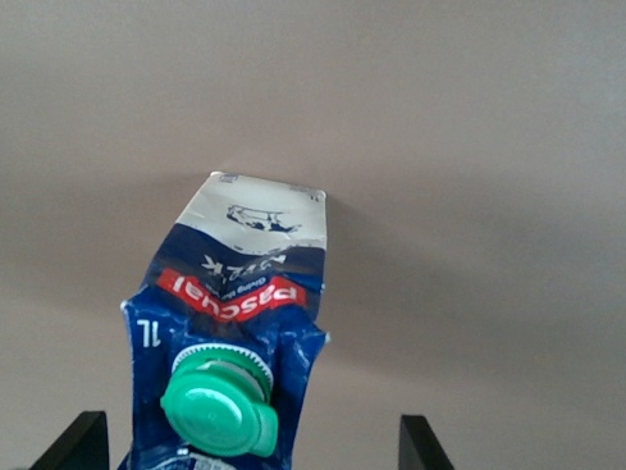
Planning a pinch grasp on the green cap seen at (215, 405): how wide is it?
about 3.2 cm
